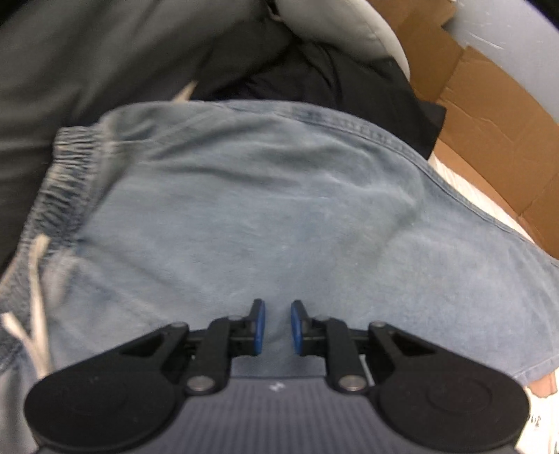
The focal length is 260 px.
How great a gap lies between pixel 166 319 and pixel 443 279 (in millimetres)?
243

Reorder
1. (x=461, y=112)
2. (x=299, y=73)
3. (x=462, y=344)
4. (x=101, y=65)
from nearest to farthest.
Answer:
(x=101, y=65), (x=462, y=344), (x=299, y=73), (x=461, y=112)

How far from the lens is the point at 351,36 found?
0.647ft

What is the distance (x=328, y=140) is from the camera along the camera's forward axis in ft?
0.641

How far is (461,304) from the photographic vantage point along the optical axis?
210 mm

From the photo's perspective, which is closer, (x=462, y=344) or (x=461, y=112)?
(x=462, y=344)

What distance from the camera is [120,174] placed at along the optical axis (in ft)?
0.585

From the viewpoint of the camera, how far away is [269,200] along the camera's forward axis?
0.182m

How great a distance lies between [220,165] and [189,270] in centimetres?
8.4

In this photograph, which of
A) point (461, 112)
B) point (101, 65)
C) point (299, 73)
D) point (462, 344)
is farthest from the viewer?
point (461, 112)

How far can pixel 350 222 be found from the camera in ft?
0.615

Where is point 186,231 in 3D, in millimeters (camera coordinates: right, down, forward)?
(-63, -6, 165)

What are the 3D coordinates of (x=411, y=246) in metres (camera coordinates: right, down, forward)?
(0.124, 0.006, 0.221)

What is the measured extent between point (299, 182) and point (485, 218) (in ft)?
0.973

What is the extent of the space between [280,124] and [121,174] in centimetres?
13.7

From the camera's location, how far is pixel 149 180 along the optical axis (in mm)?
179

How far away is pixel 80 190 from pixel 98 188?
1.7 cm

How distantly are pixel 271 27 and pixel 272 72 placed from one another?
0.062 meters

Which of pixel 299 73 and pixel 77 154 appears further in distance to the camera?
pixel 299 73

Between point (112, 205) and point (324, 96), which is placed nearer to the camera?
point (112, 205)

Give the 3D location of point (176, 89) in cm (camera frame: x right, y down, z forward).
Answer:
(-10.8, -15.8, 22.3)

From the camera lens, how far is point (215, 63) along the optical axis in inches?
8.62

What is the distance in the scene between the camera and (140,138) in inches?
7.24
